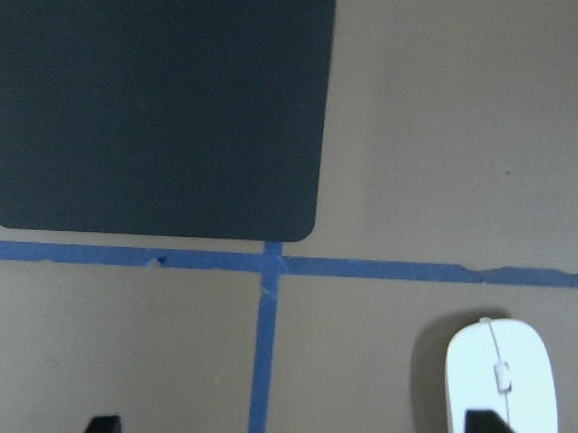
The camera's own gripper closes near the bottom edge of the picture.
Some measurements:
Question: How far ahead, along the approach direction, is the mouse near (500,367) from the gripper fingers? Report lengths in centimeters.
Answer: 12.4 centimeters.

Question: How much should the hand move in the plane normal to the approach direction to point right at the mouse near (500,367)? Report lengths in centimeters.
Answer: Right by 11.5 centimeters / down by 2.8 centimeters.

